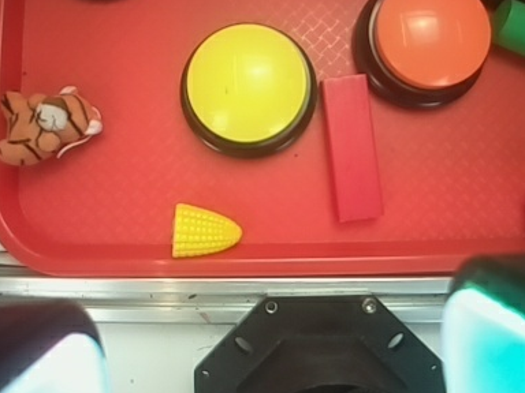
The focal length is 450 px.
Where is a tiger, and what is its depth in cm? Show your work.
Position in the image: (45, 126)
Opposite edges: (9, 129), (102, 121)
Size in pixels = √((102 - 9)² + (129 - 121)²) = 93 px
Physical size ≈ 5.4 cm
Depth = focal length × physical size / size in pixels = 450 × 5.4 / 93 = 26.1 cm
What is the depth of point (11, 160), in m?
0.254
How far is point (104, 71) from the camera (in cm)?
29.3
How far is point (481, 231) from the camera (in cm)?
28.7
